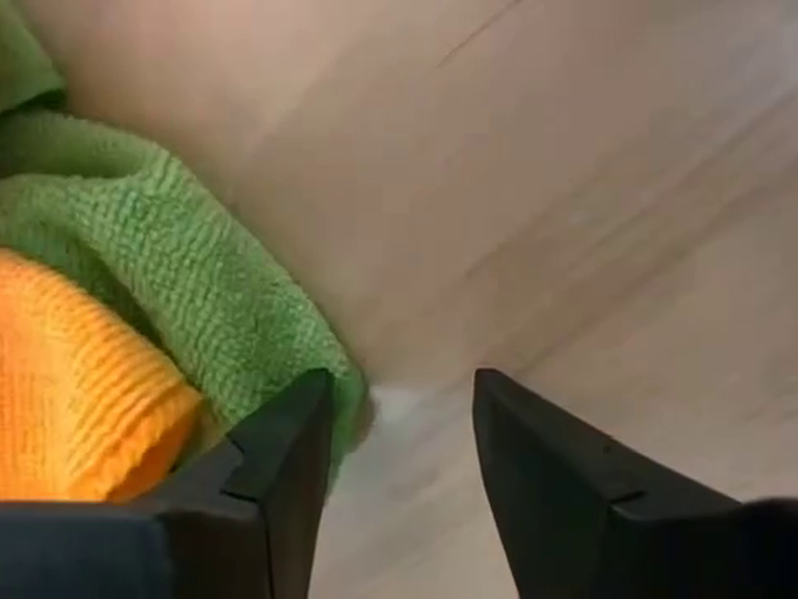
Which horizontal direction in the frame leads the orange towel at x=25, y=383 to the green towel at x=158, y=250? right
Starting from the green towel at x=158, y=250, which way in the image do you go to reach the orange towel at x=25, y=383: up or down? down
